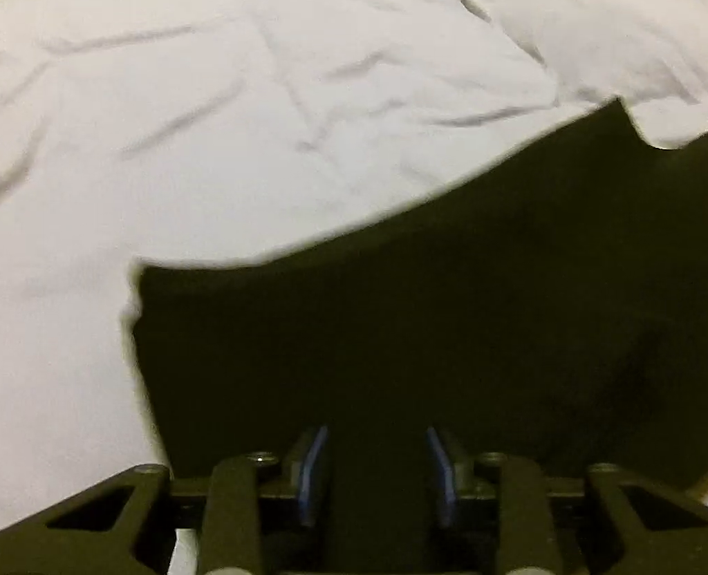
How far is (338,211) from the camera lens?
33.0 cm

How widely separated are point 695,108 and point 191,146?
1.818 feet

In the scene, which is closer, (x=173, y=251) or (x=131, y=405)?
(x=131, y=405)

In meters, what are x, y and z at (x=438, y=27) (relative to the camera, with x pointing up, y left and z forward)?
(0.326, -0.100, 0.576)

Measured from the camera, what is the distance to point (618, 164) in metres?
0.324

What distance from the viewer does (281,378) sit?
0.209 meters

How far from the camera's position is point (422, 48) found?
0.527 m

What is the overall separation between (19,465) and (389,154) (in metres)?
0.324

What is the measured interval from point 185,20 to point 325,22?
7.02 inches

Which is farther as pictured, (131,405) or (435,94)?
(435,94)

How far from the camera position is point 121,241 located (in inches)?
11.87

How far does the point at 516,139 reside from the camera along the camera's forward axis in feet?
1.355

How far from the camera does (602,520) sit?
7.4cm

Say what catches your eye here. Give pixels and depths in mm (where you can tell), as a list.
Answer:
- black garment (529, 298)
- white bed cover (183, 111): 415 mm

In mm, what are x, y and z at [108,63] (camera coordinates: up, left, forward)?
(249, 272, 478)

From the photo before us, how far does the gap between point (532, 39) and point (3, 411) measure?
654 mm

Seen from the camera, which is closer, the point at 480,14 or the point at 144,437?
the point at 144,437

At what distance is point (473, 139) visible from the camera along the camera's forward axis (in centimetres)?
40.8
